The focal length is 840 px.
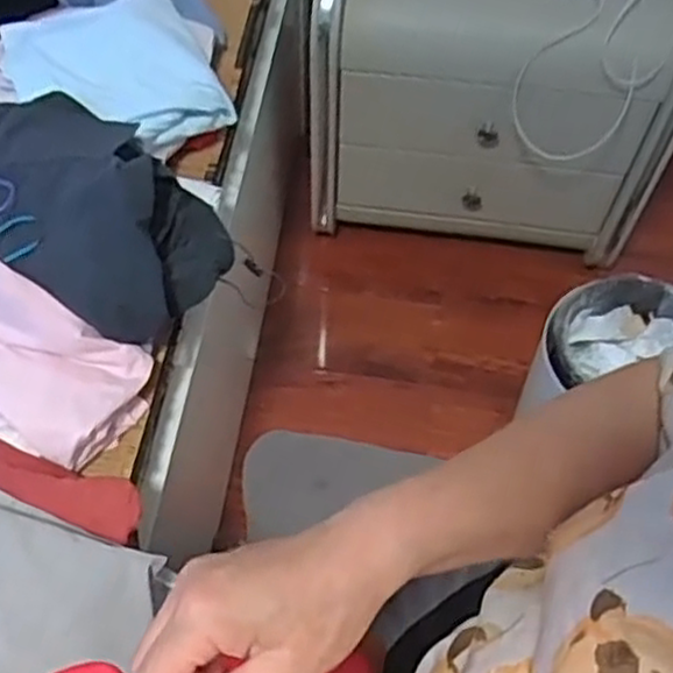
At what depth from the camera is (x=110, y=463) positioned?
756 millimetres

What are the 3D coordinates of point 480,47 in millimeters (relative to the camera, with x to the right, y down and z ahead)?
(181, -365, 1088)

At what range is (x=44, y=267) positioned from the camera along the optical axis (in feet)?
2.452

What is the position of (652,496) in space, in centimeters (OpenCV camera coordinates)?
(13.7, 7.0, 36.9)

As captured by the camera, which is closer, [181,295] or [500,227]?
[181,295]

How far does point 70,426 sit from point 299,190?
2.533 feet

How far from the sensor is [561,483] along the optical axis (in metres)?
0.418

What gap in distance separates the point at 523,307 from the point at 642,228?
23.2 centimetres

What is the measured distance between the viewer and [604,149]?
116.9 centimetres

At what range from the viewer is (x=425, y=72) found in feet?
3.671

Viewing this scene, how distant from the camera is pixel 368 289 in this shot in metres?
1.338

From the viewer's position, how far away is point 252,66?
3.653 feet

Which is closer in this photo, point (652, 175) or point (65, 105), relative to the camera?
point (65, 105)

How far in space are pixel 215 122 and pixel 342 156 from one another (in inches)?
13.03

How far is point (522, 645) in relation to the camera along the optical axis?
0.409m

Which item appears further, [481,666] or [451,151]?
[451,151]

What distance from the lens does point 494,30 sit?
106.8cm

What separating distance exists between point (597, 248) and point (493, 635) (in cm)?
104.3

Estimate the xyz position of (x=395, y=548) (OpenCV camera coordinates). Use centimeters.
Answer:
(2.6, 9.3, 36.5)

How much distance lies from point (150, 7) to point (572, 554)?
0.849 metres

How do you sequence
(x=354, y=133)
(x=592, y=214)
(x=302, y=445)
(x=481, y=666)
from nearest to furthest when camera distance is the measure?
(x=481, y=666)
(x=302, y=445)
(x=354, y=133)
(x=592, y=214)

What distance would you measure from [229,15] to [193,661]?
954mm

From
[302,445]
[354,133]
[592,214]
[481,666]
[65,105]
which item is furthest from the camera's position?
[592,214]
